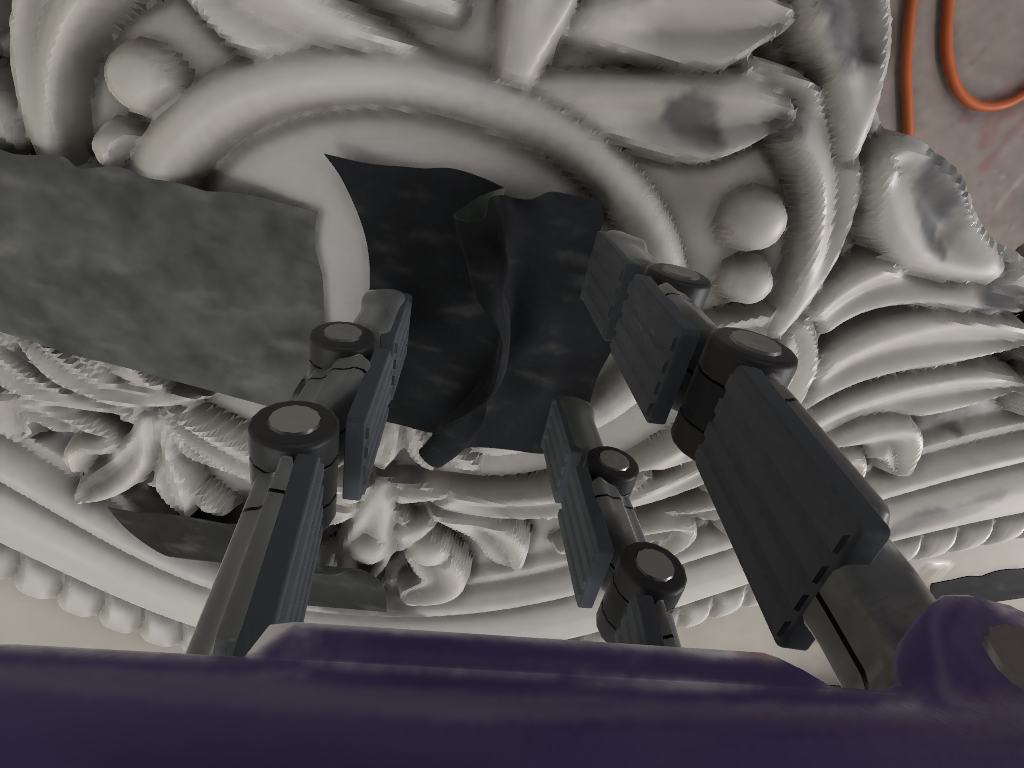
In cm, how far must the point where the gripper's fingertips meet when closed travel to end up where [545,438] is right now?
4.4

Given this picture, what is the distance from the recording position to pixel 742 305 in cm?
19.2

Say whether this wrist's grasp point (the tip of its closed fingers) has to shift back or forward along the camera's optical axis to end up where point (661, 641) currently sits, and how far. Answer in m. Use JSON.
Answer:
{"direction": "back", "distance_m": 0.044}

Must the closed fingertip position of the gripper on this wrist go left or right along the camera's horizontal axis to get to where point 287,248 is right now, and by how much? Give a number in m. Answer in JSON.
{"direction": "left", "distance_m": 0.062}

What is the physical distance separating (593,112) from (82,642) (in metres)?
0.349

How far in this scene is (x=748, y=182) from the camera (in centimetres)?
17.1

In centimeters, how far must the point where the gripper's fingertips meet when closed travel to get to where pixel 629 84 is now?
8.6

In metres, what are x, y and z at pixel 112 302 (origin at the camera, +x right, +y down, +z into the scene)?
(-0.123, -0.025, 0.167)

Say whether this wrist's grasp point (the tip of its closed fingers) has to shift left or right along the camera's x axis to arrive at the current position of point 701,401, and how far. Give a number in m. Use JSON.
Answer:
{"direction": "right", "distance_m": 0.038}

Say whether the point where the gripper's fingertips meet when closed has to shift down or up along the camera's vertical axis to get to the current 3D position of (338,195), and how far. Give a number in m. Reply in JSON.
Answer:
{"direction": "up", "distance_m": 0.051}

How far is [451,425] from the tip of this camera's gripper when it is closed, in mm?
32

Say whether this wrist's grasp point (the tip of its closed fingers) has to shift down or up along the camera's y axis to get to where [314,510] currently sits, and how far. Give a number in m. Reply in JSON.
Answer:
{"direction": "down", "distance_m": 0.023}

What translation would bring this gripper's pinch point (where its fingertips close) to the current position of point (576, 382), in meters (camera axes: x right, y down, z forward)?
(0.028, 0.004, 0.043)

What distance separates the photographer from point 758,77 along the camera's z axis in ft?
0.497

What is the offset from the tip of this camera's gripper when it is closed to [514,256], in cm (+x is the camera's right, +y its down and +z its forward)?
(0.6, -3.5, 2.0)

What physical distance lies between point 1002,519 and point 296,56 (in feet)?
1.147

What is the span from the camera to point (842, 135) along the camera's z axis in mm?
159

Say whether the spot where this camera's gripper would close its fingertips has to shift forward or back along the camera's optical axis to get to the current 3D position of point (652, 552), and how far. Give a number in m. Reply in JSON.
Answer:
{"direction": "back", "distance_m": 0.027}

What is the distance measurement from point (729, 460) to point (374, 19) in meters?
0.142

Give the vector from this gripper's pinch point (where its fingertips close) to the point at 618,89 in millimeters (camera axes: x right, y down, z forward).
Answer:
(35, -76, 1)
